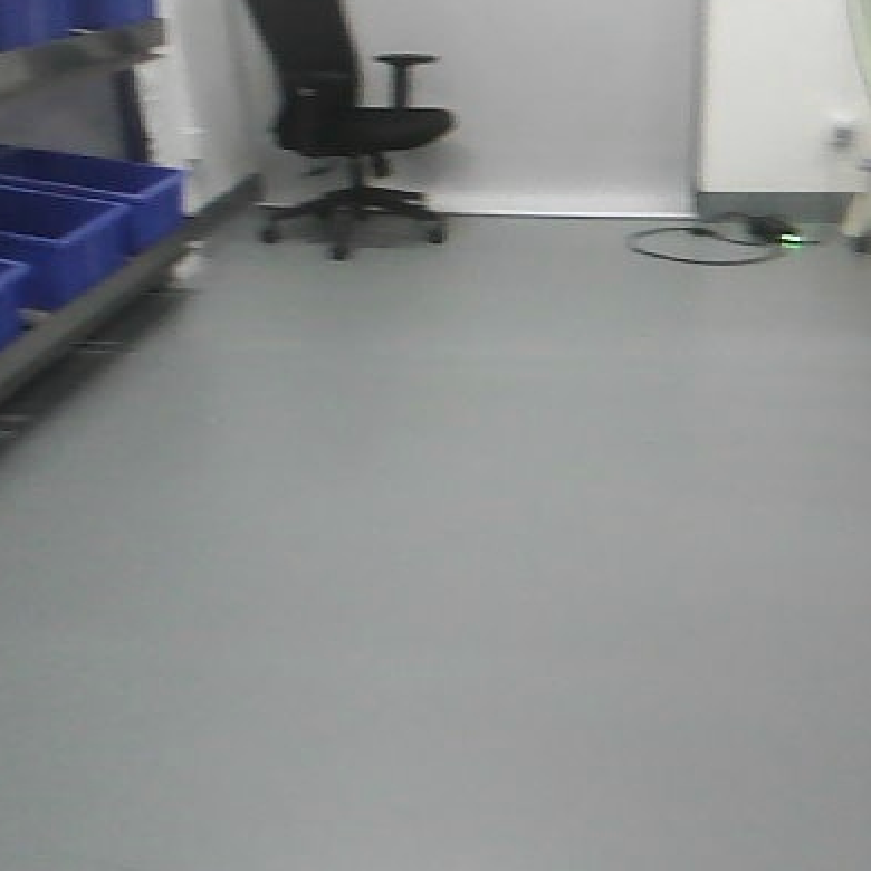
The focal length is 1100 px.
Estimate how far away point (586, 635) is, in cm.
165.5
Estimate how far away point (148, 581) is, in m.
1.842
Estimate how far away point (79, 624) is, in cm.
171.1
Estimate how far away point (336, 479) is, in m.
2.137
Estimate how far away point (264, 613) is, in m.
1.713
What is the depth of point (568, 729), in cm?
146.6
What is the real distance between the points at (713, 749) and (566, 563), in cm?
49.1
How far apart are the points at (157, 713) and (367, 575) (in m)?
0.425
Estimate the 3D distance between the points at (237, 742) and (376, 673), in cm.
22.1
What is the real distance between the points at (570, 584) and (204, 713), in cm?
60.8
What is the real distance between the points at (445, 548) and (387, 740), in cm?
50.3
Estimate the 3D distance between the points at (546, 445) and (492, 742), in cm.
92.6
